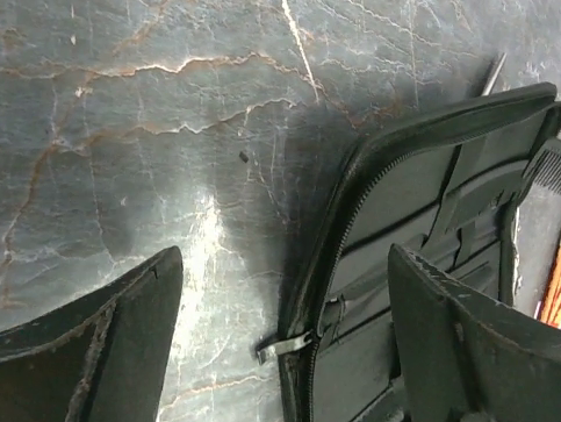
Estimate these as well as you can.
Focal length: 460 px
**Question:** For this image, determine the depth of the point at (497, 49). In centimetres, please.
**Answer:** 30.9 centimetres

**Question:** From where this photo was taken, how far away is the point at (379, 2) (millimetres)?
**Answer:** 214 millimetres

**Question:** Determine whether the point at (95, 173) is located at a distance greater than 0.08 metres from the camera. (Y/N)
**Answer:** Y

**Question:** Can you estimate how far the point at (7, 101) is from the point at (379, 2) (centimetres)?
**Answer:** 16.7 centimetres

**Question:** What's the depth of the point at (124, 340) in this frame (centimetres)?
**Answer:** 10.2 centimetres

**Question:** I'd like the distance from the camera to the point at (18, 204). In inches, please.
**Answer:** 5.1 inches

